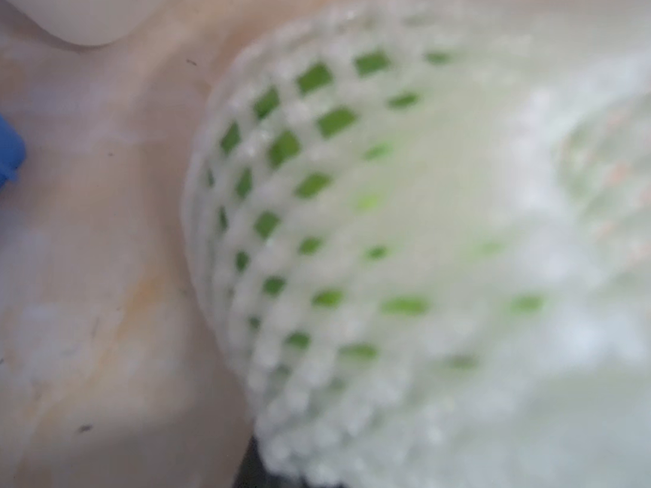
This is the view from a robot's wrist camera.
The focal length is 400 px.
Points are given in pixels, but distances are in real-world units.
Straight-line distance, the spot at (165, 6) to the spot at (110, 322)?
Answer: 8.8 cm.
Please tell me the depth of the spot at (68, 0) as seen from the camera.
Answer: 8.2 cm.
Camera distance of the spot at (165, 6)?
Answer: 11.5 cm.
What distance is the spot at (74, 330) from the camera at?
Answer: 9.4 cm.
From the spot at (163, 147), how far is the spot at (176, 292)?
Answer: 3.8 cm.
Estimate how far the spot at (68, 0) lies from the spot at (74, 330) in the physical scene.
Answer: 7.2 cm.
